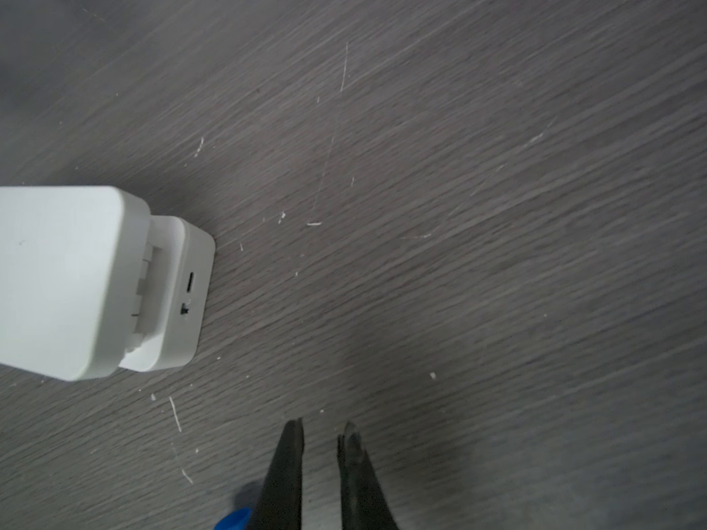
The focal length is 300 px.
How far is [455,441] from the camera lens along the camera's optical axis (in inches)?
4.52

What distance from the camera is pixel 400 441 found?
0.390 ft

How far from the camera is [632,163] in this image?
0.120 meters

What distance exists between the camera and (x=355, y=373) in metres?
0.127

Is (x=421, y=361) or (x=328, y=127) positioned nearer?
(x=421, y=361)

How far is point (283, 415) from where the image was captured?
0.131m

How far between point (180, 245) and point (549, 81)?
173 millimetres

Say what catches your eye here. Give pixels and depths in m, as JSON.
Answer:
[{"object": "white box", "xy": [39, 274], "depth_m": 0.104}]

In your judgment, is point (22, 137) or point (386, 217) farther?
point (22, 137)

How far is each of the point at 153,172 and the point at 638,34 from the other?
244 millimetres

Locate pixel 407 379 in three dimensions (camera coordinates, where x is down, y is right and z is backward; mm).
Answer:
(44, 21, -123)

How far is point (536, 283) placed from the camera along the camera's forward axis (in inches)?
4.68

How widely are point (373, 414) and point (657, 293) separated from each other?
0.109m

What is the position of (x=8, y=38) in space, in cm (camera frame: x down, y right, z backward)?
(-19.4, -31.6, -24.9)

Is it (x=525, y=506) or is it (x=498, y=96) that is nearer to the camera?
(x=525, y=506)

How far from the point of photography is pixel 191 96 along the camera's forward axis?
7.06 inches

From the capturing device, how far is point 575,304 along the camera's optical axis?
0.377ft

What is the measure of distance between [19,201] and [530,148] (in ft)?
0.701
